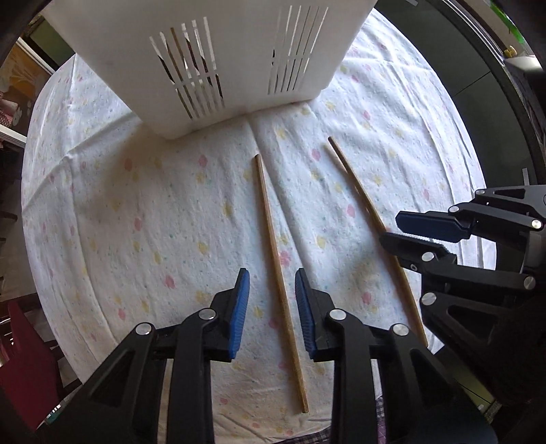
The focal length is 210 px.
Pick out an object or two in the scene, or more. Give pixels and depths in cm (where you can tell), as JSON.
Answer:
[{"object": "red chair", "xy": [24, 355]}, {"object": "white slotted utensil holder", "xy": [222, 55], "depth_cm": 7.4}]

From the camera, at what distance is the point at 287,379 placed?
0.139m

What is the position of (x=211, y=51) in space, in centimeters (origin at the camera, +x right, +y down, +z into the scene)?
(-2.7, -7.8, 6.9)

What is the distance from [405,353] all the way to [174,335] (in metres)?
0.085

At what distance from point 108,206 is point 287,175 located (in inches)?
5.72

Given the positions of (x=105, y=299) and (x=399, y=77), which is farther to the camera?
(x=399, y=77)

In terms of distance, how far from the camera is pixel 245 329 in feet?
0.456

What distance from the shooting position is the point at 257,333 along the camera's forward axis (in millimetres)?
139

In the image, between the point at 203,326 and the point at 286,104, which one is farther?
the point at 286,104

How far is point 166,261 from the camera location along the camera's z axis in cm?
13.6

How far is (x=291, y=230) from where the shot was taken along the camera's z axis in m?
0.144

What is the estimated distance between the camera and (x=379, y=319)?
0.484 ft

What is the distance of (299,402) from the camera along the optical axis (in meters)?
0.139

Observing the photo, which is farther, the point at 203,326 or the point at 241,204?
the point at 241,204

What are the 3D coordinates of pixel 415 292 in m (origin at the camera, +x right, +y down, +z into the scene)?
(0.132, 0.063, 0.152)

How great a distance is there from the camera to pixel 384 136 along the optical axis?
153 millimetres

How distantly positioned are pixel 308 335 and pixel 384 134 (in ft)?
0.555

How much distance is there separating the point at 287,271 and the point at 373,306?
80mm
